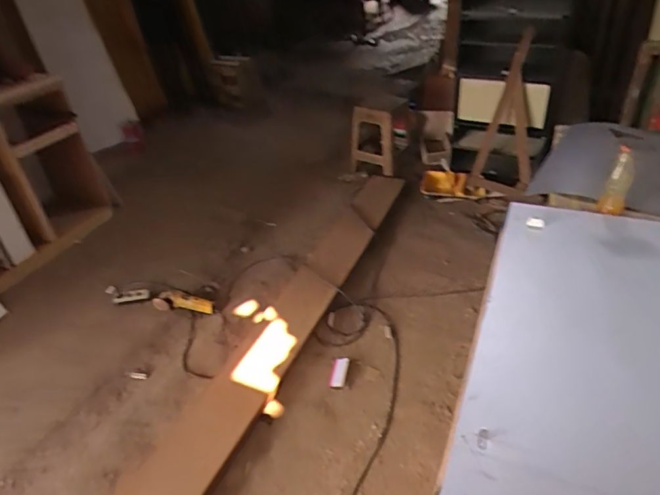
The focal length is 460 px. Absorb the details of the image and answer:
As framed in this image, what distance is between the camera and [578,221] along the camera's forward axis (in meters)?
1.230

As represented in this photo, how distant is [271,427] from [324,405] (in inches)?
8.97

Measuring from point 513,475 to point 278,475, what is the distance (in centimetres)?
113.9

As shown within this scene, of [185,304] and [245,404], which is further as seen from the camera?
[185,304]

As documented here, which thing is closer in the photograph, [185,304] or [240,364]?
[240,364]

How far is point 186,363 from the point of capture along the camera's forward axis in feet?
6.688

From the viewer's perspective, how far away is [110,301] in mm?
2577

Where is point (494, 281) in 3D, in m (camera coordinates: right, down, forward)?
(0.370, 0.076, 1.038)

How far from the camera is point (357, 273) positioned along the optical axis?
2587 millimetres

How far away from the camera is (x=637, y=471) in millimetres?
685

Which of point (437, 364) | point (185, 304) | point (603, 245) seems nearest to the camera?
point (603, 245)

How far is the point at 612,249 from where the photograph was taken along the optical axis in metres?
1.094

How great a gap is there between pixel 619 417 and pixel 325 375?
1.354 meters

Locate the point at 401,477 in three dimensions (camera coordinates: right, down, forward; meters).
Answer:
(0.245, 0.788, 1.580)

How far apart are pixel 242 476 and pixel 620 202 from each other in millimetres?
1475

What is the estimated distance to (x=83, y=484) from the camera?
166.6cm

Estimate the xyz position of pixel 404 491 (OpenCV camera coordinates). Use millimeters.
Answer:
(246, 809, 1531)

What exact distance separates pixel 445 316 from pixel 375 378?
17.72 inches

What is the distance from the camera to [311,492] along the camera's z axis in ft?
5.146

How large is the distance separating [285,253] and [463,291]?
114.5 cm

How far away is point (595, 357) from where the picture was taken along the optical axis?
0.841 m

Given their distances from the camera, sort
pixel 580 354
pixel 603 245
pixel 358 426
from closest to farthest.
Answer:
pixel 580 354 < pixel 603 245 < pixel 358 426

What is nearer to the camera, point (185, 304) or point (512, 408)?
point (512, 408)
